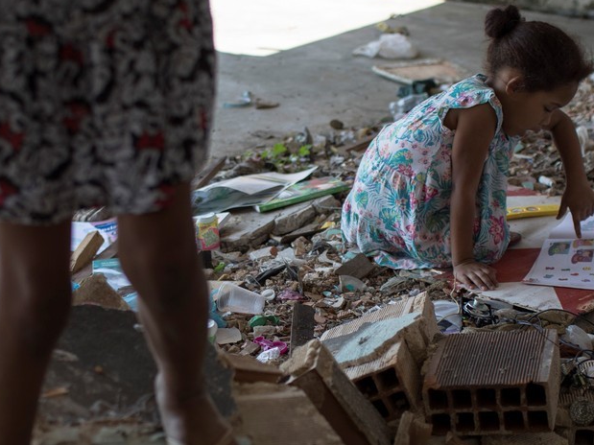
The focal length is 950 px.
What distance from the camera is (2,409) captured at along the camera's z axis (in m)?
1.50

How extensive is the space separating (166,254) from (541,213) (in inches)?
117

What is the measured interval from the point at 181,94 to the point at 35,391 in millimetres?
542

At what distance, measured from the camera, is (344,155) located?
5310 millimetres

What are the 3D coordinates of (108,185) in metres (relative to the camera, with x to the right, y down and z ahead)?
(-0.28, -0.06, 1.41)

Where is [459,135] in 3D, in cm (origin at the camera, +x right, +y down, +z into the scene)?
(60, -32, 355)

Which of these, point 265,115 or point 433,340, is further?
point 265,115

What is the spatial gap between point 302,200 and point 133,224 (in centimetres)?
304

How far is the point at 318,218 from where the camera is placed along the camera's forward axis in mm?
4384

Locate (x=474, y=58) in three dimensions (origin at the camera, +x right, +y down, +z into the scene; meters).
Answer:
(1.39, -1.29, 7.54)

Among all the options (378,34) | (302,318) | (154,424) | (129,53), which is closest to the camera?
(129,53)

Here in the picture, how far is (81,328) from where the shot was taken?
207 cm

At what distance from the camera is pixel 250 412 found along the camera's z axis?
75.8 inches

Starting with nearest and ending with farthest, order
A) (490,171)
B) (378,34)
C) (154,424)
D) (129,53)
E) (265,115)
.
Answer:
(129,53) < (154,424) < (490,171) < (265,115) < (378,34)

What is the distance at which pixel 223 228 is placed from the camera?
4297 mm

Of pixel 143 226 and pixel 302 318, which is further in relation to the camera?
pixel 302 318

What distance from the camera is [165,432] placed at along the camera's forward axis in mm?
1738

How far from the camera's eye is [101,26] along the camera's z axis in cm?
136

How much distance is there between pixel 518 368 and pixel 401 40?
552cm

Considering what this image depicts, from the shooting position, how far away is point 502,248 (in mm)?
3807

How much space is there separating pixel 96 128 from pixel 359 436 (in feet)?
3.79

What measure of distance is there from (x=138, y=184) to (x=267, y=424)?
702 mm

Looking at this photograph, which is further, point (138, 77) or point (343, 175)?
point (343, 175)
